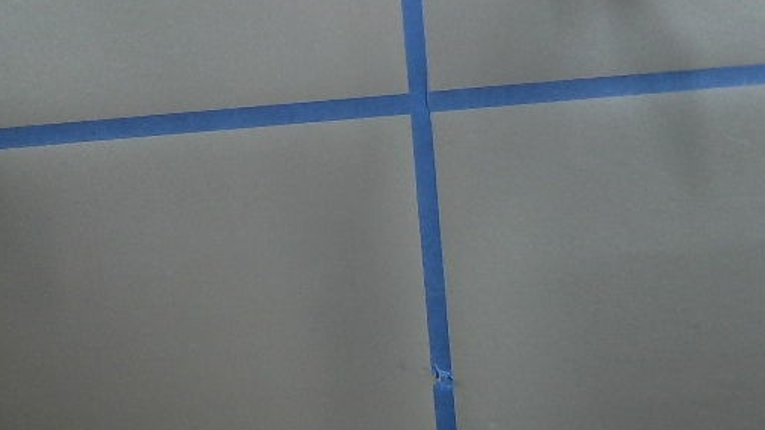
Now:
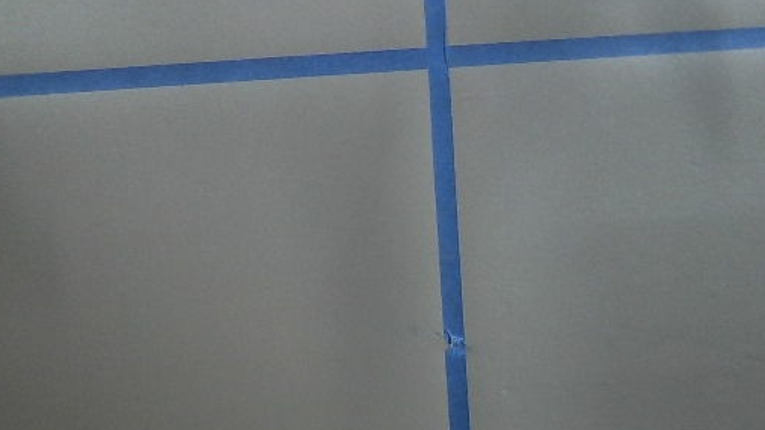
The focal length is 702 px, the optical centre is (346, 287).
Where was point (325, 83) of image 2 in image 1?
[311, 129]
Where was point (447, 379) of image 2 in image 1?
[435, 413]
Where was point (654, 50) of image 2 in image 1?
[629, 91]
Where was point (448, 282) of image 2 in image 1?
[435, 319]
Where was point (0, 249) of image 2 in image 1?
[1, 295]
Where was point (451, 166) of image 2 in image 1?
[435, 207]
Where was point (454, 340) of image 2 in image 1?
[442, 374]
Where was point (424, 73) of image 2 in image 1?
[407, 117]
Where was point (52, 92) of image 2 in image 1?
[49, 143]
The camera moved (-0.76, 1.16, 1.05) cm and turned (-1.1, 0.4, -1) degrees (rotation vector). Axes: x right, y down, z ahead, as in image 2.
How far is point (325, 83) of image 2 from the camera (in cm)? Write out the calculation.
Same point in image 1: (311, 129)
Lens distortion: small
Without the rotation = (311, 129) rotated by (1.1, -0.4, 1) degrees = (309, 114)
Parallax in y = 114 - 83 = 31 px
Pixels from centre = 114 - 287 = -173 px
Depth = (focal length * move down - pixels from centre * move ahead) / parallax = (702 * 1.16 - (-173) * 1.05) / 31 = (814.32 - (-181.65)) / 31 = 995.97 / 31 = 32.1 cm
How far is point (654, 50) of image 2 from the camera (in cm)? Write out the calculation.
Same point in image 1: (629, 91)
Lens distortion: small
Without the rotation = (629, 91) rotated by (1.1, -0.4, 1) degrees = (628, 82)
Parallax in y = 82 - 50 = 32 px
Pixels from centre = 82 - 287 = -205 px
Depth = (focal length * move down - pixels from centre * move ahead) / parallax = (702 * 1.16 - (-205) * 1.05) / 32 = (814.32 - (-215.25)) / 32 = 1029.57 / 32 = 32.2 cm
